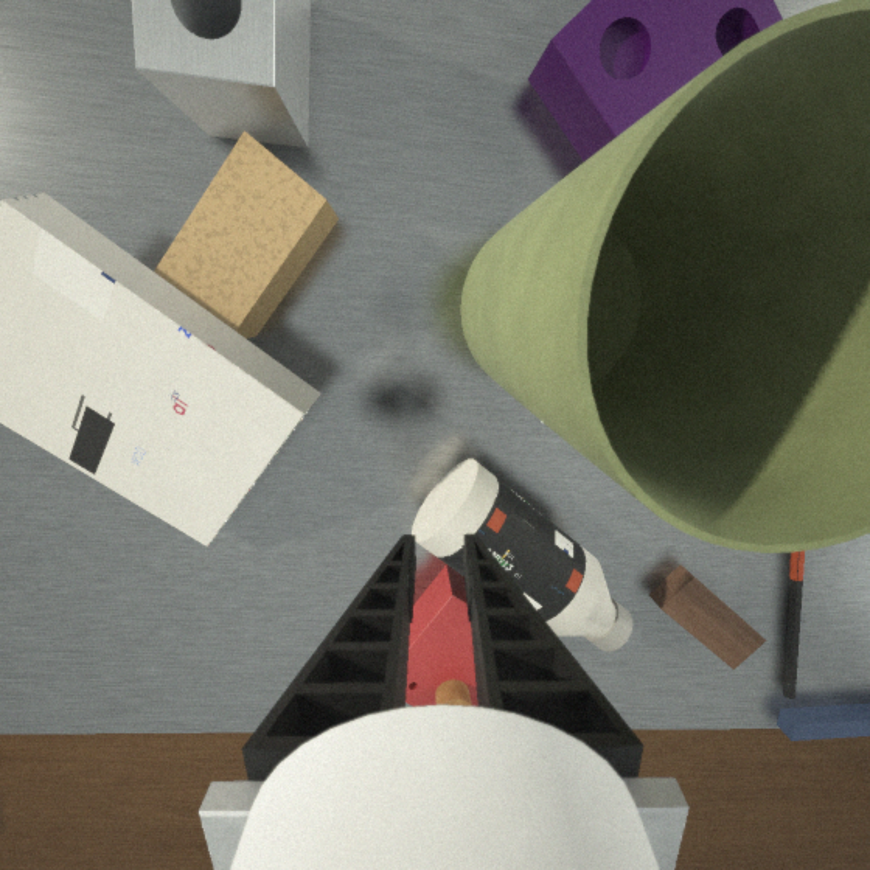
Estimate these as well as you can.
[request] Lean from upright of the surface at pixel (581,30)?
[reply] 90°
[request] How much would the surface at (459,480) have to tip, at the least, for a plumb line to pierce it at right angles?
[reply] 90°
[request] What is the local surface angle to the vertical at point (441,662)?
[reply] 90°
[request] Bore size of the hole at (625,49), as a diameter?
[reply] 2.4 cm
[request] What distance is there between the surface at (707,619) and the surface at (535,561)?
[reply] 15.7 cm
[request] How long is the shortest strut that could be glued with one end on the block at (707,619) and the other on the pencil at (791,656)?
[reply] 2.5 cm
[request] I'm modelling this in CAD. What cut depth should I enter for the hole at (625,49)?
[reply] 0.6 cm
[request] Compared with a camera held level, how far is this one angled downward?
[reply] 74°
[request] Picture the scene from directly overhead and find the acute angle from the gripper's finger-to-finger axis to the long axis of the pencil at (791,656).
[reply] 82°
